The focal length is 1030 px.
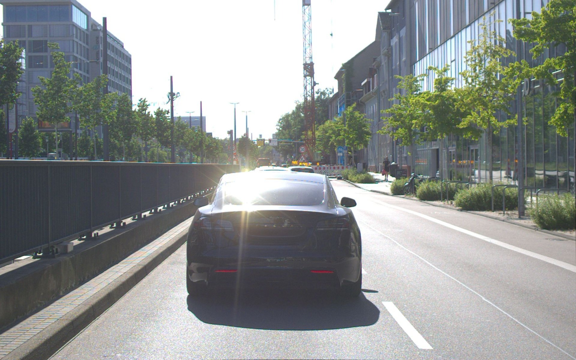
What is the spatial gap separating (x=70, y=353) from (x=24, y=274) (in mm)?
1357

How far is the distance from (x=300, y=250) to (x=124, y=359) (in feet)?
9.52

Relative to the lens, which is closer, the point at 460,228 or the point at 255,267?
the point at 255,267

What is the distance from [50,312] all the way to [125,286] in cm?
217

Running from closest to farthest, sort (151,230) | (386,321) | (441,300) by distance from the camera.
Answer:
(386,321)
(441,300)
(151,230)

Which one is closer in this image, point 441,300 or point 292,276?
point 292,276

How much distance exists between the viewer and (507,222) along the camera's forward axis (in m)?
27.6

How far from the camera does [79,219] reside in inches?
476

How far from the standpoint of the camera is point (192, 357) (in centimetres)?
810

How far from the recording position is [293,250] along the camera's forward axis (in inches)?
412

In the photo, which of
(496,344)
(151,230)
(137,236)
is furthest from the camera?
(151,230)

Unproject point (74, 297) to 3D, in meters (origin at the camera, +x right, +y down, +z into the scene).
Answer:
(-2.17, 1.23, 10.53)

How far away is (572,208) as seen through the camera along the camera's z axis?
24685mm

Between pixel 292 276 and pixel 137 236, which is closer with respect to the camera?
pixel 292 276

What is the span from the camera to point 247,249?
34.1 feet

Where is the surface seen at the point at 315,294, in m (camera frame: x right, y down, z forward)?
(0.30, 1.20, 10.51)

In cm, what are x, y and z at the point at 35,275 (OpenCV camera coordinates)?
(-228, 90, 935)

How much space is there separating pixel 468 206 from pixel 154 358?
95.8 ft

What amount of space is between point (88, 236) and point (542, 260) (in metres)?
7.88

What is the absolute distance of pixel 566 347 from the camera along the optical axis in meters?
8.97

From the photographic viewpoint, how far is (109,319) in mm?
10187

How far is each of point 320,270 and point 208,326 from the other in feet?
4.44

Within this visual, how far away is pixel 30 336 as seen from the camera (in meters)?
8.14
